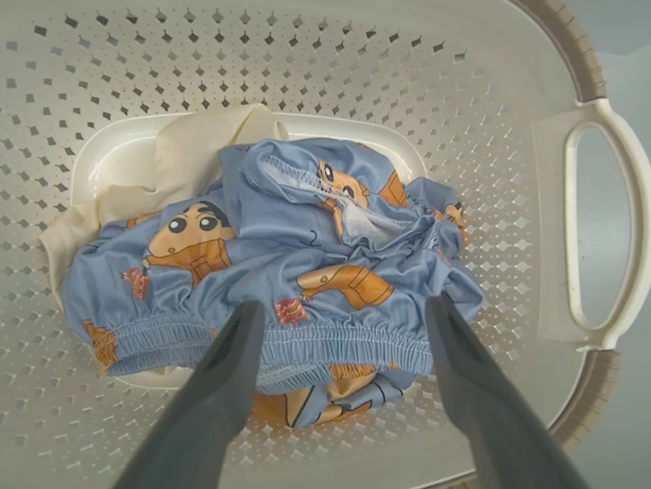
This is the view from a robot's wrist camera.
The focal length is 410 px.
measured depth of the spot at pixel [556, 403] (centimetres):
17.3
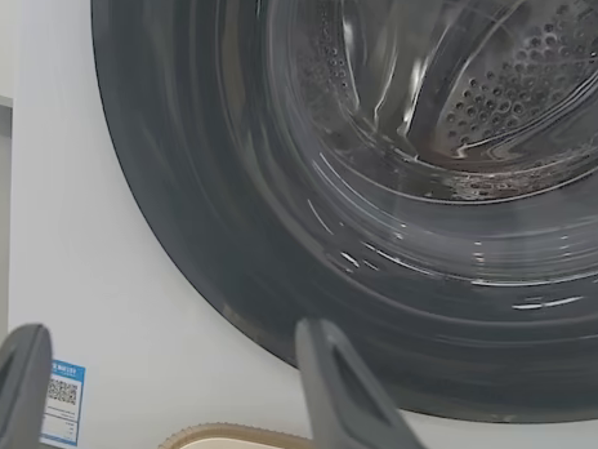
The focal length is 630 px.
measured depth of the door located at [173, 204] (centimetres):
33.9
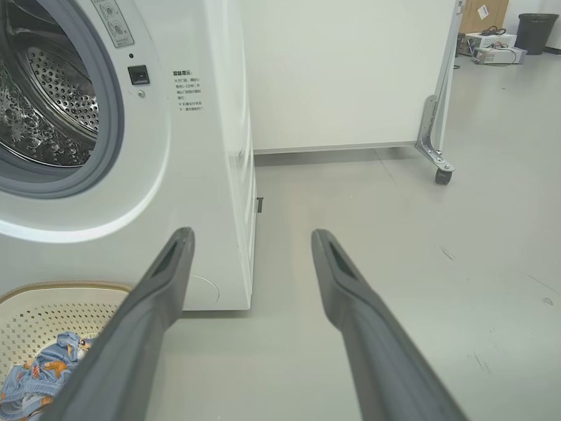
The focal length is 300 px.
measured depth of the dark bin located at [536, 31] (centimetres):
238.0
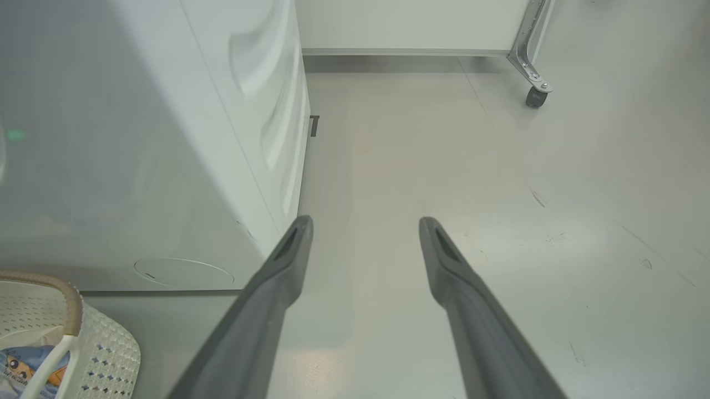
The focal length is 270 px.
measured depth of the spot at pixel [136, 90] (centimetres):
13.3
